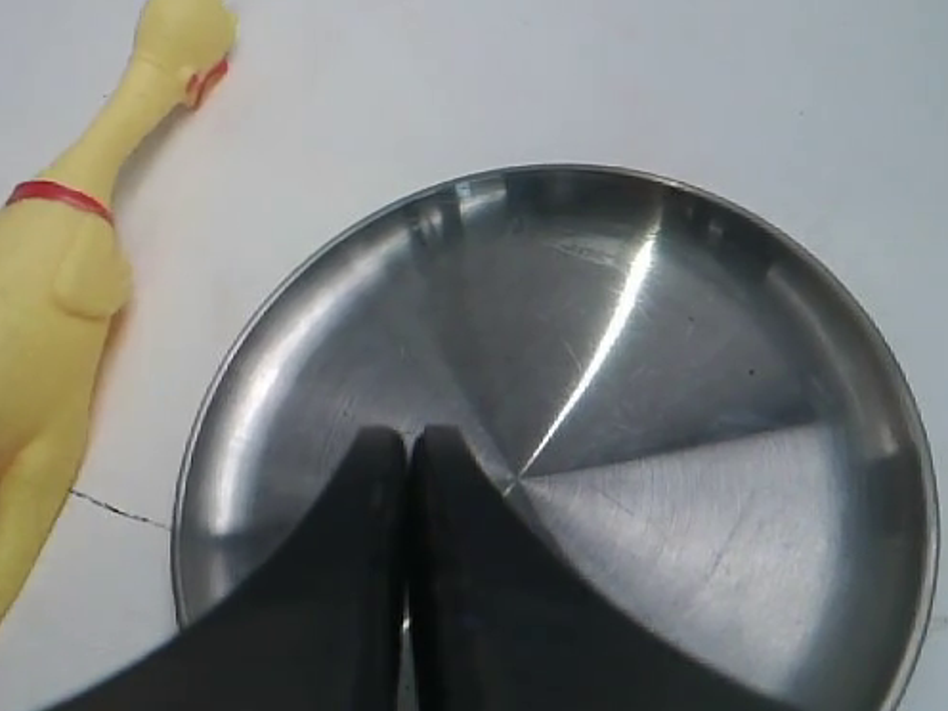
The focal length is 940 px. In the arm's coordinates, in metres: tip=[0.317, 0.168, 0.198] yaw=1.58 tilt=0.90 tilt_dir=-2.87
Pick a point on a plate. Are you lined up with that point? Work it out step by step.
Plate: pixel (738, 358)
Spot straight below the gripper: (592, 704)
Gap right in the image ~ 0.062 m
Gap up in the image ~ 0.113 m
Image right, in the arm's axes = (cos(yaw), sin(yaw)) = (cos(1.58), sin(1.58)) = (-0.009, 1.000)
Image up, in the arm's axes = (-sin(yaw), cos(yaw)) = (-1.000, -0.009)
Move = gap right * image right + gap up * image up = 0.062 * (-0.009, 1.000) + 0.113 * (-1.000, -0.009) = (-0.114, 0.061) m
Goal = tip + move = (0.317, 0.168) + (-0.114, 0.061) = (0.203, 0.229) m
Distance to move = sqrt((-0.114)**2 + 0.061**2) = 0.129 m
Lined up (within 0.02 m)? 0.129 >= 0.02, so no
